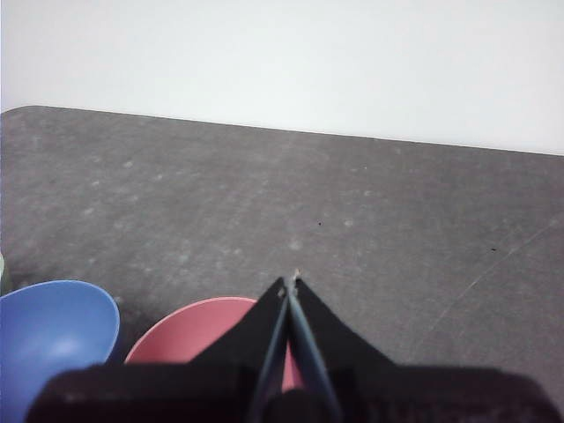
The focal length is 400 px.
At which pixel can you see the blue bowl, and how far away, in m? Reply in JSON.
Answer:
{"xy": [53, 340], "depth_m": 0.391}

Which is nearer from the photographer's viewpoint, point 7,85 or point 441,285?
point 441,285

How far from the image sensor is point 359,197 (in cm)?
60.8

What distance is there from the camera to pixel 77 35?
81.5 cm

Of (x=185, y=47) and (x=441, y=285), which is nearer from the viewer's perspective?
(x=441, y=285)

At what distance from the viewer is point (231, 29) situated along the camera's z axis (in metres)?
0.732

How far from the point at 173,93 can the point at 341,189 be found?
43.9cm

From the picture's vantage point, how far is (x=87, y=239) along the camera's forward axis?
54.1 centimetres

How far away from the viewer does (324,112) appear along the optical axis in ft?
2.539

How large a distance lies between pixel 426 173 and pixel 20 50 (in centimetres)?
88.8

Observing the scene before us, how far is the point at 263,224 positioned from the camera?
1.839 ft

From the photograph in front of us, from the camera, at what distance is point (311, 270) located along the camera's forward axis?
48.6cm

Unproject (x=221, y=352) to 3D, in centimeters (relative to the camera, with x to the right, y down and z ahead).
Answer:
(-1.4, 3.0, 8.3)

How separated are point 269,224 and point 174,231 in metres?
0.132

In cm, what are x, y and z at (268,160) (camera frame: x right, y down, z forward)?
(-3.7, -8.8, 70.7)

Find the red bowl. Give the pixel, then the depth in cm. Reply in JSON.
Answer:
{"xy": [198, 330], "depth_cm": 36.2}

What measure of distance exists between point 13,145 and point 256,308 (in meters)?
0.860

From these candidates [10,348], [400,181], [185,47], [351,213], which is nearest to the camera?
[10,348]

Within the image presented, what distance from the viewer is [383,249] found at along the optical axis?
51.2 centimetres
